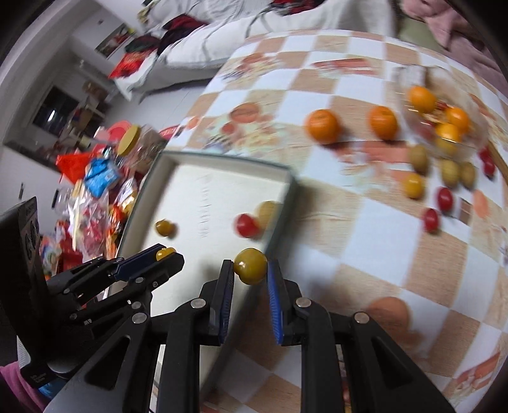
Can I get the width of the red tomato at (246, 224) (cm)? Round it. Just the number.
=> 2
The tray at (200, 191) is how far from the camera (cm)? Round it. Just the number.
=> 24
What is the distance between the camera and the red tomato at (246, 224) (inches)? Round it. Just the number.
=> 7
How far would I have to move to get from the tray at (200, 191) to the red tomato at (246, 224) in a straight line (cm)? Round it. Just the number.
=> 9
